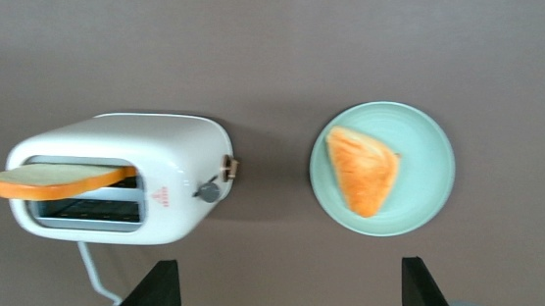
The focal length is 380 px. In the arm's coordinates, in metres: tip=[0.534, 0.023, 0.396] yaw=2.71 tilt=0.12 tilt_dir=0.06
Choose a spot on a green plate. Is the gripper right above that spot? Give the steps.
Green plate: pixel (404, 127)
Where the gripper would land: (340, 114)
Error right in the picture: about 0.089 m
Error up in the picture: about -0.022 m
Picture right, in the arm's axes = (cos(yaw), sin(yaw)) = (cos(2.71), sin(2.71)) = (-0.908, 0.418)
Picture up, in the arm's axes = (-sin(yaw), cos(yaw)) = (-0.418, -0.908)
Move = error right * picture right + error up * picture up = 0.089 * (-0.908, 0.418) + (-0.022) * (-0.418, -0.908) = (-0.072, 0.057) m
New position = tip + move = (0.534, 0.023) + (-0.072, 0.057) = (0.462, 0.080) m
Distance to move = sqrt((-0.072)^2 + 0.057^2) = 0.092 m
Lined up (within 0.02 m)? 0.092 >= 0.02, so no
